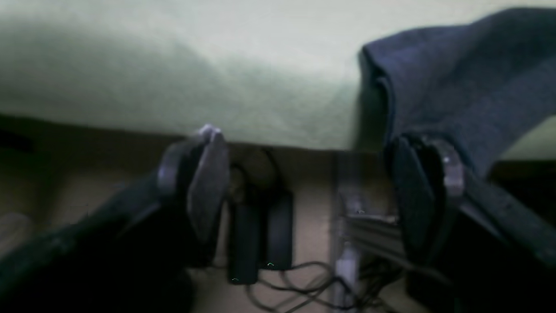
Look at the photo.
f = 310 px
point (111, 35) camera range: 4 in
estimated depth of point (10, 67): 4 in
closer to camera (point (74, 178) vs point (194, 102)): Point (194, 102)
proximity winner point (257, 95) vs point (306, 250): Point (257, 95)
